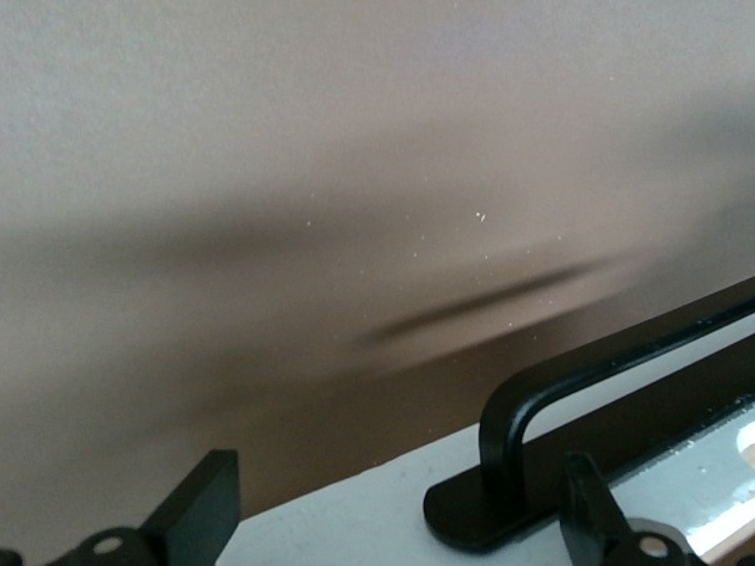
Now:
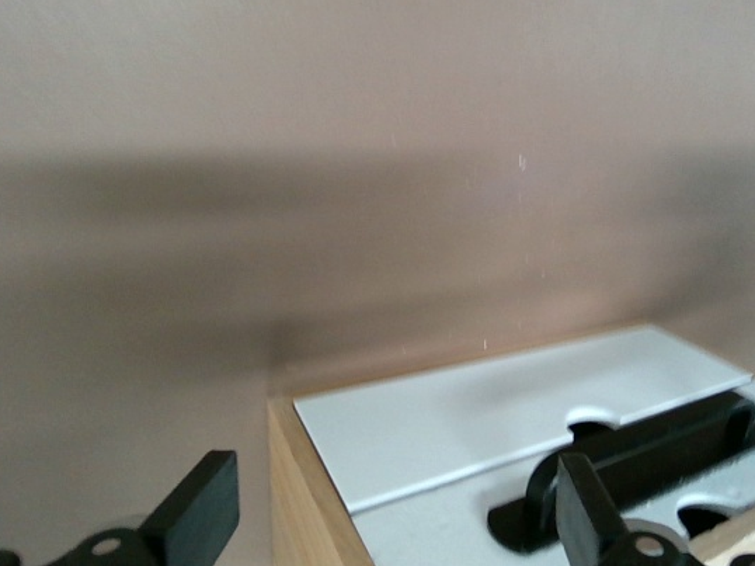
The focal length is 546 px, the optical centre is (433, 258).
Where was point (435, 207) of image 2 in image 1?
[387, 299]
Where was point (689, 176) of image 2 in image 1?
[697, 199]
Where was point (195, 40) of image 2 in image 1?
[34, 169]
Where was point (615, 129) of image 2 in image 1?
[594, 166]
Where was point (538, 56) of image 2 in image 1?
[480, 103]
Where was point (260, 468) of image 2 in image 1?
out of view
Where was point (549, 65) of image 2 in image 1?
[496, 109]
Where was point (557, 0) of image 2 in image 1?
[491, 34]
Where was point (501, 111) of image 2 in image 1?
[447, 174]
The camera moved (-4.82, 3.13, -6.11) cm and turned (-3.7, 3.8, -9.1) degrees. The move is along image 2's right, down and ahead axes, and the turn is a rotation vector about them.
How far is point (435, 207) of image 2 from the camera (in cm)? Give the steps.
In image 1: (387, 299)
Lens distortion: small
Without the rotation = (387, 299) rotated by (3.7, -3.8, 9.1) degrees = (347, 253)
Disparity in x = 347 - 435 = -88 px
Pixels from centre = 347 - 433 = -86 px
Depth = (focal length * move right - pixels from centre * move ahead) / disparity = (546 * (-4.82) - (-86) * (-6.11)) / (-88) = (-2631.72 - 525.46) / (-88) = -3157.18 / (-88) = 35.9 cm
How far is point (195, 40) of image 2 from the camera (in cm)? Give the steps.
In image 1: (34, 169)
Lens distortion: small
Without the rotation = (34, 169) rotated by (3.7, -3.8, 9.1) degrees = (-8, 57)
Disparity in x = -8 - 195 = -203 px
Pixels from centre = -8 - 433 = -441 px
Depth = (focal length * move right - pixels from centre * move ahead) / disparity = (546 * (-4.82) - (-441) * (-6.11)) / (-203) = (-2631.72 - 2694.51) / (-203) = -5326.23 / (-203) = 26.2 cm
